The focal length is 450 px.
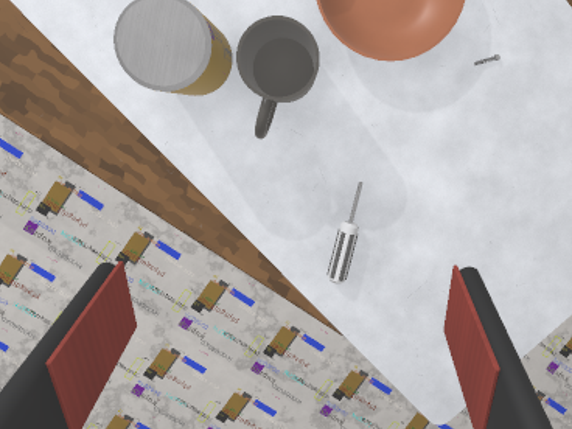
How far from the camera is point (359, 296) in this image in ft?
1.637

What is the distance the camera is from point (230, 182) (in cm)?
47.6

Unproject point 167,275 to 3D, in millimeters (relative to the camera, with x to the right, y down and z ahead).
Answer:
(-357, 183, 1449)

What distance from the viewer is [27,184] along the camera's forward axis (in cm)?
140.2

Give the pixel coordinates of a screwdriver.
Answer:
(344,246)

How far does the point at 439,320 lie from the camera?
50.2 centimetres

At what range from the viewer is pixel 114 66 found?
45.5 cm

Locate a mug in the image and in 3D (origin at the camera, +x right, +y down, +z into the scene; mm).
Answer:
(277, 64), at (-8, -151, 443)

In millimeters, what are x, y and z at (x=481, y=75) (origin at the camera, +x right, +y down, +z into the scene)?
(203, -144, 439)

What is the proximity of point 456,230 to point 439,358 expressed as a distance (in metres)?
0.148

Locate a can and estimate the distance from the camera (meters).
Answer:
(171, 45), 0.342 meters

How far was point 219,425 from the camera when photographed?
1.557 metres

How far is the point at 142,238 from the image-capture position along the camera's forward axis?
56.12 inches

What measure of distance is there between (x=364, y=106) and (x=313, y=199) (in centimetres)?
11.1

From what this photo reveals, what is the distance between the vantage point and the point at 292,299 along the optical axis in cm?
50.4
